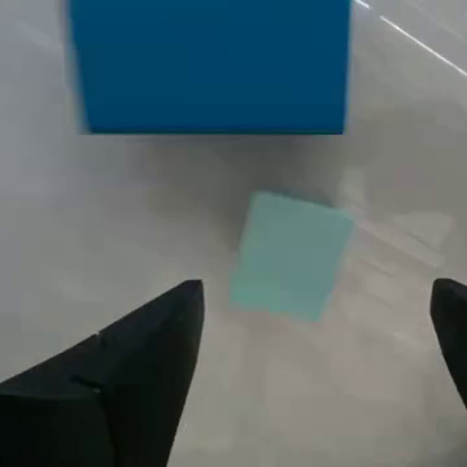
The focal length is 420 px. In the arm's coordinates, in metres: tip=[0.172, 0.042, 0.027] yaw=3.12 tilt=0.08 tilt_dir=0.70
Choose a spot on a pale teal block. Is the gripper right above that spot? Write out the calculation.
Pale teal block: at (291, 254)
Where the gripper would land: (326, 260)
Offset right in the image: about -0.011 m
Offset up in the image: about 0.002 m
Image right, in the arm's axes = (cos(yaw), sin(yaw)) = (cos(3.12), sin(3.12)) = (-1.000, 0.022)
Image up, in the arm's axes = (-sin(yaw), cos(yaw)) = (-0.022, -1.000)
Move = offset right * image right + offset up * image up = -0.011 * (-1.000, 0.022) + 0.002 * (-0.022, -1.000) = (0.011, -0.002) m
New position = tip + move = (0.172, 0.042) + (0.011, -0.002) = (0.183, 0.040) m
Distance to move = sqrt(0.011^2 + (-0.002)^2) = 0.011 m
Lined up (within 0.02 m)? 0.011 < 0.02, so yes
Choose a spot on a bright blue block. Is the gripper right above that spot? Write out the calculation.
Bright blue block: at (210, 65)
Where the gripper would land: (326, 260)
Offset right in the image: about -0.029 m
Offset up in the image: about 0.056 m
Image right, in the arm's axes = (cos(yaw), sin(yaw)) = (cos(3.12), sin(3.12)) = (-1.000, 0.022)
Image up, in the arm's axes = (-sin(yaw), cos(yaw)) = (-0.022, -1.000)
Move = offset right * image right + offset up * image up = -0.029 * (-1.000, 0.022) + 0.056 * (-0.022, -1.000) = (0.028, -0.057) m
New position = tip + move = (0.172, 0.042) + (0.028, -0.057) = (0.200, -0.015) m
Distance to move = sqrt(0.028^2 + (-0.057)^2) = 0.064 m
Lined up (within 0.02 m)? 0.064 >= 0.02, so no
